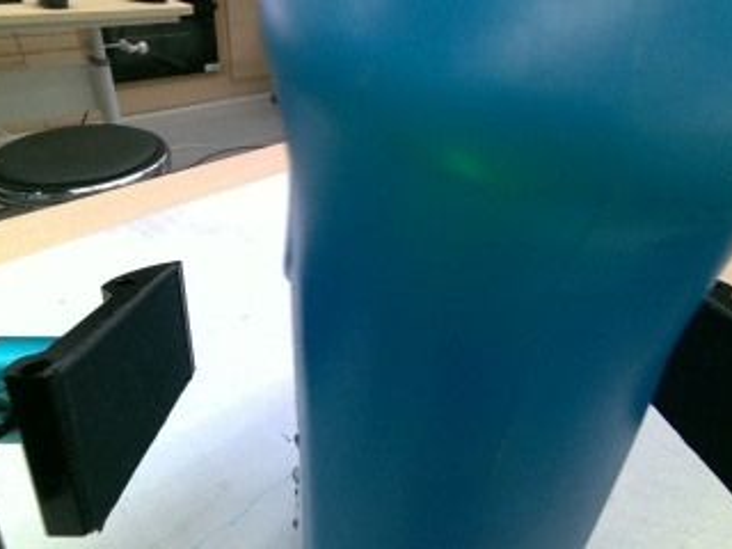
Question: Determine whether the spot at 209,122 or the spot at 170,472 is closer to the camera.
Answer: the spot at 170,472

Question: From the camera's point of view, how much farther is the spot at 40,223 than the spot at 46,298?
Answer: 0.090 metres

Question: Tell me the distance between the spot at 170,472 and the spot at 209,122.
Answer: 2.318 metres

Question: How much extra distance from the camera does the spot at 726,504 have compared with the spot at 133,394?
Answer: 0.101 metres

